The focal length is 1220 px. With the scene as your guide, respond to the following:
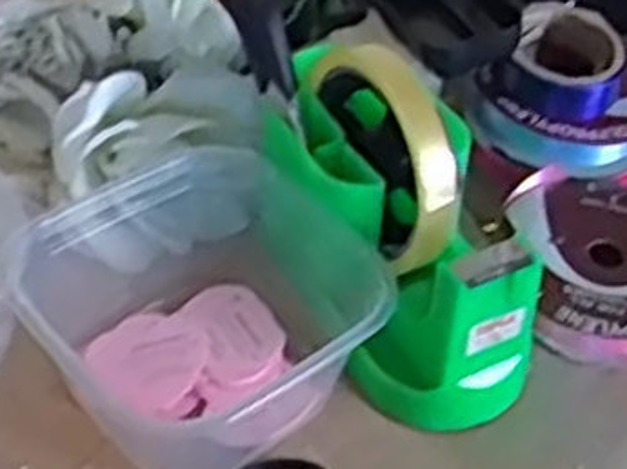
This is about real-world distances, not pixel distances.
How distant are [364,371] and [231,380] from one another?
51mm

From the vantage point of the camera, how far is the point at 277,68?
1.562 feet

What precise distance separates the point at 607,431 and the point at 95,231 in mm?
222

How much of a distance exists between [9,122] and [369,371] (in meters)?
0.189

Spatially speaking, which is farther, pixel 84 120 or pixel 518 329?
pixel 84 120

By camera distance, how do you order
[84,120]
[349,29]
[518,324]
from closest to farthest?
[518,324] < [84,120] < [349,29]

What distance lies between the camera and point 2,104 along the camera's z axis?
1.783 feet

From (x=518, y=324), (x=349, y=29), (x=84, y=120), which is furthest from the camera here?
(x=349, y=29)

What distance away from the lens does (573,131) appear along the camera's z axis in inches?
21.66

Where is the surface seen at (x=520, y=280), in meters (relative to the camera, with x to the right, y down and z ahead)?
(0.076, 0.017, 0.443)

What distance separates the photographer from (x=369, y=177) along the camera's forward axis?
475 mm

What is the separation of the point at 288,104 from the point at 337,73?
0.086 feet

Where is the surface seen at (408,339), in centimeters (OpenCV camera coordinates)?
(3.7, 4.1, 48.0)

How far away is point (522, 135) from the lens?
1.848 feet

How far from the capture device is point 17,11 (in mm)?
540

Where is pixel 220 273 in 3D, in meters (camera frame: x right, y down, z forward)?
(-0.039, 0.017, 0.529)

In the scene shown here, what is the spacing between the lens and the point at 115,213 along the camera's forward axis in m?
0.519

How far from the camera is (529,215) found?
536 millimetres

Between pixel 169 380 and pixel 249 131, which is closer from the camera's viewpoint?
pixel 169 380

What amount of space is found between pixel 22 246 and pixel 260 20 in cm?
12.1

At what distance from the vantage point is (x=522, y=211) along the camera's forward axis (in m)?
0.539

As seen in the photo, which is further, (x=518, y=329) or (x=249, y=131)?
(x=249, y=131)
